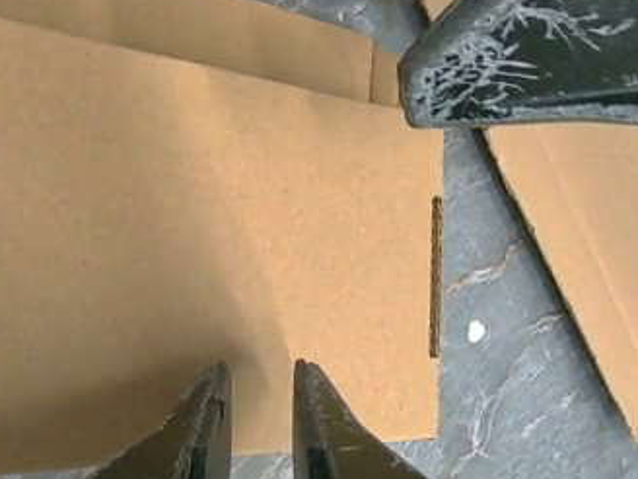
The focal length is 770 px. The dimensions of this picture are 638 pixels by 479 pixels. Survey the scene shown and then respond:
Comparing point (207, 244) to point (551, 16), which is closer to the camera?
point (551, 16)

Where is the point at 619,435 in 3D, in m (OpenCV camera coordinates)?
(0.109, 0.071, 0.280)

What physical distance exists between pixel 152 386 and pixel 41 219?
0.04 m

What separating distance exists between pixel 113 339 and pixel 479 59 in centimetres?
7.9

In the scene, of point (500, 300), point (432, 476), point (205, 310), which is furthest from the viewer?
point (500, 300)

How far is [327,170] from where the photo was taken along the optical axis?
169mm

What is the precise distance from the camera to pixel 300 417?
0.404 feet

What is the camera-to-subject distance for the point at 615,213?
0.28m

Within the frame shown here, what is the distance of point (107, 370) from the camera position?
0.446 ft

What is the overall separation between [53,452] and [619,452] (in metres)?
0.22

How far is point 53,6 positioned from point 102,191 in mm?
48

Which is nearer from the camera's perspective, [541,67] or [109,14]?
[541,67]

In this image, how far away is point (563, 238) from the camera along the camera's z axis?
257 mm

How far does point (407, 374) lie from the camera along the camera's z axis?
0.18m

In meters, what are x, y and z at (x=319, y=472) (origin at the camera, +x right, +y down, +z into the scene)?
(0.000, 0.029, 0.095)

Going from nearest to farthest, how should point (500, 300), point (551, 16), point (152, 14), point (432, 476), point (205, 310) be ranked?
1. point (551, 16)
2. point (205, 310)
3. point (152, 14)
4. point (432, 476)
5. point (500, 300)

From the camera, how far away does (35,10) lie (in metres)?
0.16

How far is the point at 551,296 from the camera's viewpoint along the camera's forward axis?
261mm

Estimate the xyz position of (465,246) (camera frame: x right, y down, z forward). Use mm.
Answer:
(45, 2, 237)

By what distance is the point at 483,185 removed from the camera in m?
0.24

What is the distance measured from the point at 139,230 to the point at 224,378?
32 millimetres

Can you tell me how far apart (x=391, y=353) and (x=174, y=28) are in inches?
3.55

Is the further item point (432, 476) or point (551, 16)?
point (432, 476)
